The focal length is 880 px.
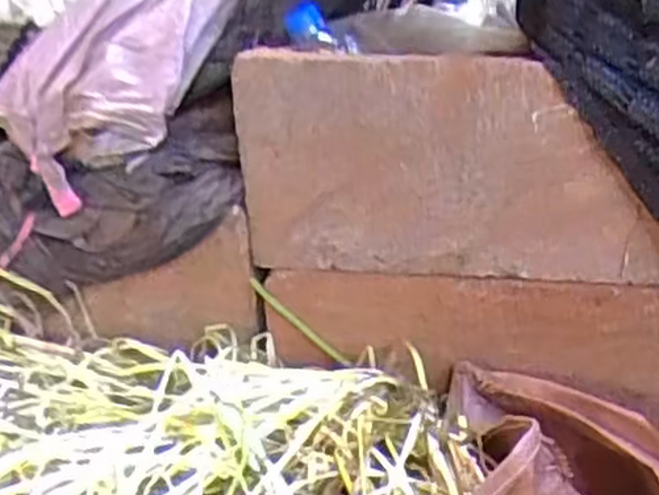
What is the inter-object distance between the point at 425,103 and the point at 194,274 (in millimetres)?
264

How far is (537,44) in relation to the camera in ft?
2.353

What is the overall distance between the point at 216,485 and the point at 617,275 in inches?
14.50

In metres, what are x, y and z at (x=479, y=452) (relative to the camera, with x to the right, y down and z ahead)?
(0.117, 0.161, 0.677)

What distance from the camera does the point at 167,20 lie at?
838 mm

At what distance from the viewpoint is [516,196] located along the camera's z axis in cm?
74.9

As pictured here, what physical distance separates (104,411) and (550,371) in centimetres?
37.3

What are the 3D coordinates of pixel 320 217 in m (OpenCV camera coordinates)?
(-0.004, -0.025, 0.801)

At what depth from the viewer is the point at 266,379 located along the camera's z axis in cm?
71.6

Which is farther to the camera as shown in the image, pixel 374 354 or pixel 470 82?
pixel 374 354

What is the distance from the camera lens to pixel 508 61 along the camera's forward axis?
2.374 feet

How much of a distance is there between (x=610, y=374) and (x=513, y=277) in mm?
124

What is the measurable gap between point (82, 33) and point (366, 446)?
0.447 meters

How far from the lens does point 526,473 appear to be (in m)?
0.578

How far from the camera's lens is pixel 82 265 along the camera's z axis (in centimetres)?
84.7

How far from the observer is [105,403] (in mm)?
772

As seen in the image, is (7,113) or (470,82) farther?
(7,113)

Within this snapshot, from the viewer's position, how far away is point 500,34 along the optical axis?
74.0cm

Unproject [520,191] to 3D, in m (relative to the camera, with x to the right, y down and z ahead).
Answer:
(0.163, -0.049, 0.746)

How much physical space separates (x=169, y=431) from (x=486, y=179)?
1.061 feet
